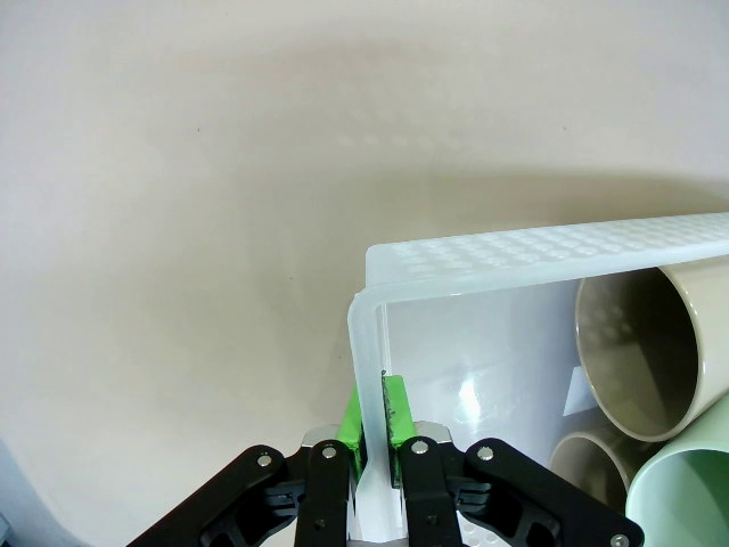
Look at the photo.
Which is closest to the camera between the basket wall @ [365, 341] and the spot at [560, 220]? The basket wall @ [365, 341].
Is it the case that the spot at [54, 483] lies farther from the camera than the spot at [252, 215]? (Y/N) Y.
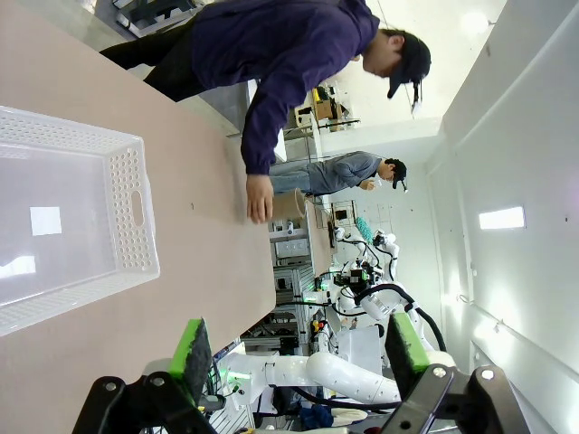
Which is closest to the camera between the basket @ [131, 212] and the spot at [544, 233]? The basket @ [131, 212].
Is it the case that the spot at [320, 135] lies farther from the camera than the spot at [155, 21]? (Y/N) Y.
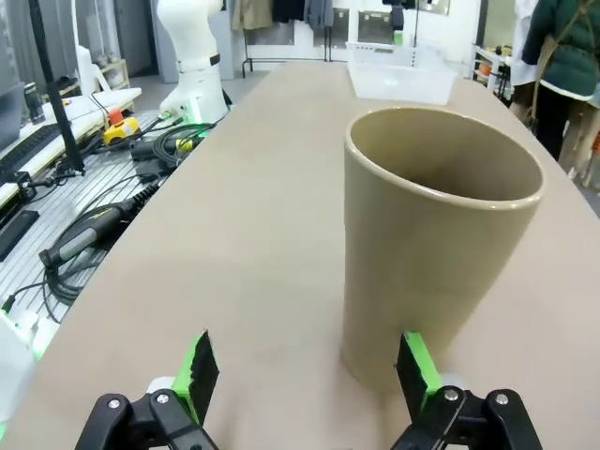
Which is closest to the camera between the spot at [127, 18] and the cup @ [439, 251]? The cup @ [439, 251].
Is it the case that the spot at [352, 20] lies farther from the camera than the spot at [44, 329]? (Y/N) Y.
